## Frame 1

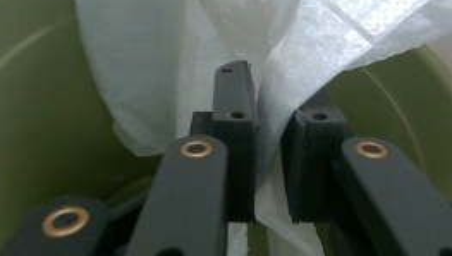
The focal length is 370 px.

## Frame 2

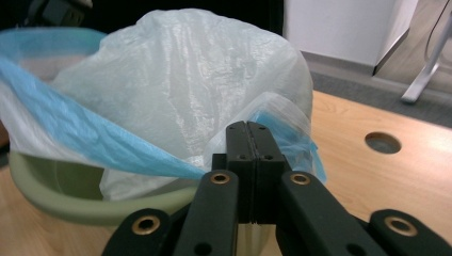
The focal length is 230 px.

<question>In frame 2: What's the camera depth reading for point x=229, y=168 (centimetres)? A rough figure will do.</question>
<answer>8 cm</answer>
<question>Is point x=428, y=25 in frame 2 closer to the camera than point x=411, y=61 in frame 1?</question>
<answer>no</answer>
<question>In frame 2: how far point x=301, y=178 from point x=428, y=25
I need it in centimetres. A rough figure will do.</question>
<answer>279 cm</answer>
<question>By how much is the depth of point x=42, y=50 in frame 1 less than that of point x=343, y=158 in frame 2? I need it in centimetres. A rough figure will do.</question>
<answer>16 cm</answer>
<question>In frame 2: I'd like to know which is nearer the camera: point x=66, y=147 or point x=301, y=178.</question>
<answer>point x=301, y=178</answer>
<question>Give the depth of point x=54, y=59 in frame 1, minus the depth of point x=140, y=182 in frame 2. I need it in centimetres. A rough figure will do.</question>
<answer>4 cm</answer>
